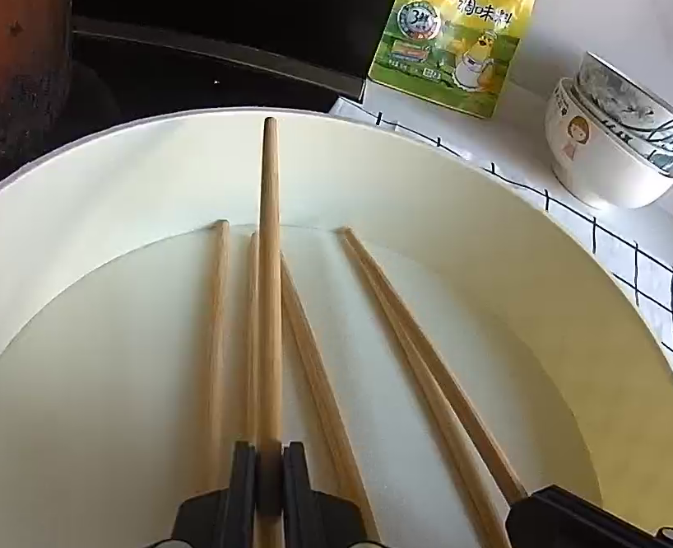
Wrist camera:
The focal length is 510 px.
Looking at this photo, what's the depth of the point at (x=613, y=448)? Roughly is fine.
19cm

Identify whichever of the point at (x=109, y=474) and the point at (x=392, y=92) lies farther from the camera.
the point at (x=392, y=92)

Next, the distance between the point at (x=550, y=34) and the point at (x=421, y=194). Roughly is fine.
32cm

